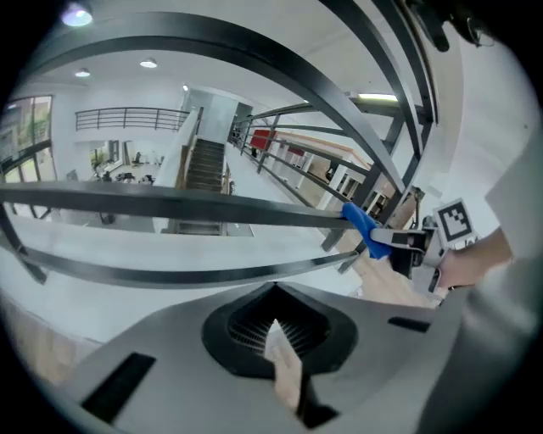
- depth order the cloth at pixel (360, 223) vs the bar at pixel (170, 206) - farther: the cloth
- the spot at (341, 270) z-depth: 0.62 m
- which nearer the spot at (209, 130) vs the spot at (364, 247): the spot at (364, 247)
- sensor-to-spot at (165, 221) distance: 2.32 m
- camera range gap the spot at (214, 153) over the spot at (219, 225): 0.72 m
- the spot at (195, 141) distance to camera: 4.13 m
